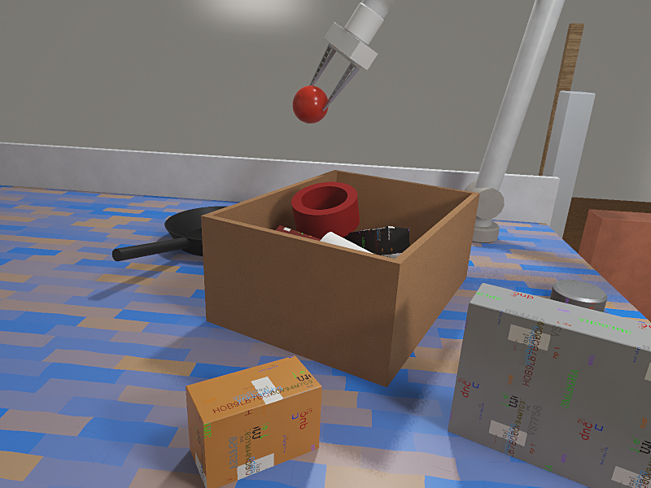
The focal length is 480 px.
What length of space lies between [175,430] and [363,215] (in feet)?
1.945

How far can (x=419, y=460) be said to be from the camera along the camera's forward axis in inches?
19.71

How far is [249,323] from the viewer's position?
2.295ft

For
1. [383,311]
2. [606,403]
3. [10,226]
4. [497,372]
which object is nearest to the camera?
[606,403]

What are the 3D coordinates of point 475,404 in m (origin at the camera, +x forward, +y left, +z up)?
(0.514, -0.160, -0.171)

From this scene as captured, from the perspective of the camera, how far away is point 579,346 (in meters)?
0.443

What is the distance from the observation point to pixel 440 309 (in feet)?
2.607

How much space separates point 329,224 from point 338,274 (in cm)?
16.4

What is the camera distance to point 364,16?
95.5 cm

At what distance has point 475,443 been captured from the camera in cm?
52.7

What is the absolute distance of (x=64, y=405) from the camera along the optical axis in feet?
1.821

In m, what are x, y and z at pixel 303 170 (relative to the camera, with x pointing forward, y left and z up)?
(1.316, 0.061, 0.200)

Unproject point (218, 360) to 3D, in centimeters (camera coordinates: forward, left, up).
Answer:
(64.9, 14.4, -15.7)

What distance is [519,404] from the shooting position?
1.605ft

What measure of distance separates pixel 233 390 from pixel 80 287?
496 millimetres

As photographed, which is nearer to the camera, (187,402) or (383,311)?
(187,402)

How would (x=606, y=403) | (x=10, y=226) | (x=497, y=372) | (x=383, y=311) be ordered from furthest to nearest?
(x=10, y=226) → (x=383, y=311) → (x=497, y=372) → (x=606, y=403)

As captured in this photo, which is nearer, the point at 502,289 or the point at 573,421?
the point at 573,421

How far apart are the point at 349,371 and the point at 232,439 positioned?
221 millimetres

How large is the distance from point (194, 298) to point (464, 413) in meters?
0.479

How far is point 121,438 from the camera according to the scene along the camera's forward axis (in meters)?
0.511

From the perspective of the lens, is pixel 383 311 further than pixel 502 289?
Yes

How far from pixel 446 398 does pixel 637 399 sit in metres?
0.216
